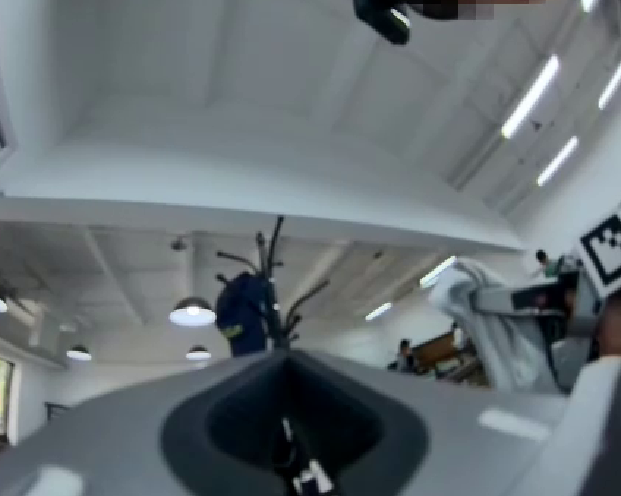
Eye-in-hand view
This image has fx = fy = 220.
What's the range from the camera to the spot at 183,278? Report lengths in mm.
About 3685 mm from the camera.
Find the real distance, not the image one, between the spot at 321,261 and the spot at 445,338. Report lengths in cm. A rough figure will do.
I get 338 cm.
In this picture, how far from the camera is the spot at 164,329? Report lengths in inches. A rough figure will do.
Looks like 176 in.
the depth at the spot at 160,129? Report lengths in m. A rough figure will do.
Looks like 1.35 m.
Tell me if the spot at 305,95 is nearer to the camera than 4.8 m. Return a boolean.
True
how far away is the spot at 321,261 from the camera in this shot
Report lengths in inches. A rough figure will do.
Roughly 178 in from the viewpoint.
